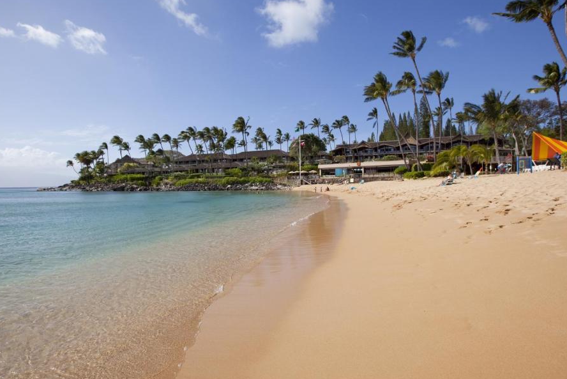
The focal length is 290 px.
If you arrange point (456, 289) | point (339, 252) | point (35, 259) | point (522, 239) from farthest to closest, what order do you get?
point (35, 259), point (339, 252), point (522, 239), point (456, 289)

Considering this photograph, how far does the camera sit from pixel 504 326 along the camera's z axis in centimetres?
296

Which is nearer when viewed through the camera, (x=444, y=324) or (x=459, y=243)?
(x=444, y=324)

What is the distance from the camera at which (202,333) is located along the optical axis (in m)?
3.73

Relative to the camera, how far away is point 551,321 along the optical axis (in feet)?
9.54

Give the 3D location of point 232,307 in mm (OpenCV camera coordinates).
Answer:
(-826, 1895, 4564)

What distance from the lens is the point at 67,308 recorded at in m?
5.00

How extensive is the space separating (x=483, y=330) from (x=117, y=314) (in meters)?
5.15

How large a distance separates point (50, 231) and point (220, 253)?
12.3 m

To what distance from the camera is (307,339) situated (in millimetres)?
3271

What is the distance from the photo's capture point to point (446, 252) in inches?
227

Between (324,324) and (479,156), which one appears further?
(479,156)

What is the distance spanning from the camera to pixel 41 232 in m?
14.8

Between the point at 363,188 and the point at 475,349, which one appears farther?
the point at 363,188

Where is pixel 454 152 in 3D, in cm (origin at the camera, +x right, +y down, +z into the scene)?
(1889, -400, 3229)

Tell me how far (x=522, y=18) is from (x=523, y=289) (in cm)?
2566

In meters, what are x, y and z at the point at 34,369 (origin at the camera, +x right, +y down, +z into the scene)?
(-2.90, 2.11, 3.26)

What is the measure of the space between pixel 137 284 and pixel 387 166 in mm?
56337

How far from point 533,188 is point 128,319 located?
13719 mm

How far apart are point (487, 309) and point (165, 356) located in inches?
151

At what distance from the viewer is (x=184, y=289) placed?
18.8 ft

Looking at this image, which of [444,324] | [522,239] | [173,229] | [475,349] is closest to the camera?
[475,349]

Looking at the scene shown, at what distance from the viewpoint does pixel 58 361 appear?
134 inches
